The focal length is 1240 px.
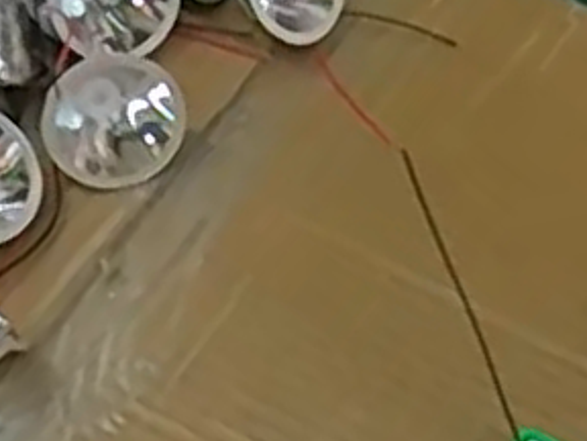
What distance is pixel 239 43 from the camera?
43.3 centimetres

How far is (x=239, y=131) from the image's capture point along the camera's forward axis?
418 millimetres

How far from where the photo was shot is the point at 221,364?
379mm

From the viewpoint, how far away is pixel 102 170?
15.90 inches

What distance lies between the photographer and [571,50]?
16.79 inches

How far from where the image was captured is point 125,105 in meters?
0.415

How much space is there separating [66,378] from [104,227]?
5.1 cm

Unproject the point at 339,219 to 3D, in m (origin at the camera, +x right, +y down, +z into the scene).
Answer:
(0.015, 0.000, 0.403)

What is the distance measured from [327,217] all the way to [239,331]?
0.159 ft

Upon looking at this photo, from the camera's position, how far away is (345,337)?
1.246ft

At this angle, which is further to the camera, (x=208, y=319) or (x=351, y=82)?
(x=351, y=82)

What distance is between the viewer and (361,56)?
1.419ft

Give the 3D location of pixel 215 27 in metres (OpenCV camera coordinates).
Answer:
(-0.026, -0.065, 0.435)

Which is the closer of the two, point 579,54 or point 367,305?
point 367,305

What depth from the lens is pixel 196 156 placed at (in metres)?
0.413

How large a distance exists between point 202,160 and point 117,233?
0.123 feet

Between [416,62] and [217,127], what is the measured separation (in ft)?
0.241

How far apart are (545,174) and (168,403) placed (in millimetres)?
143

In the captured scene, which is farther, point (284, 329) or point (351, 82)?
point (351, 82)

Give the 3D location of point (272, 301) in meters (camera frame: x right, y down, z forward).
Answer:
(-0.007, 0.025, 0.389)

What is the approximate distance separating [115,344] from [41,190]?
52 millimetres
